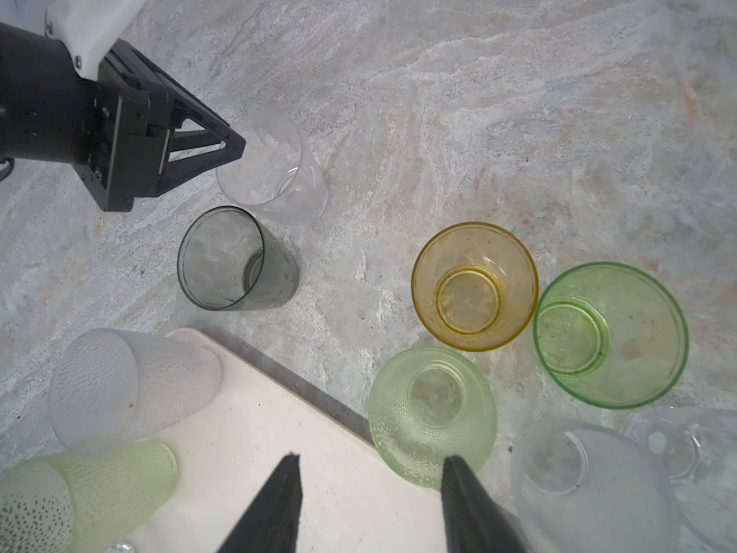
The camera is separated from the surface at 463,543 by 2.9 inches.
Of the surface at 472,381 and the surface at 246,465, the one in front from the camera's view is the surface at 472,381.
In camera coordinates, the surface at 471,451 has a depth of 7.5 inches.
The camera is separated from the surface at 375,141 by 12.9 inches.
Measured from the camera, the surface at 492,305 is 10.8 inches away.
The surface at 515,148 lies at roughly 11.5 inches from the camera.
distance from the surface at 246,465 to the surface at 463,543 is roughly 10.8 inches
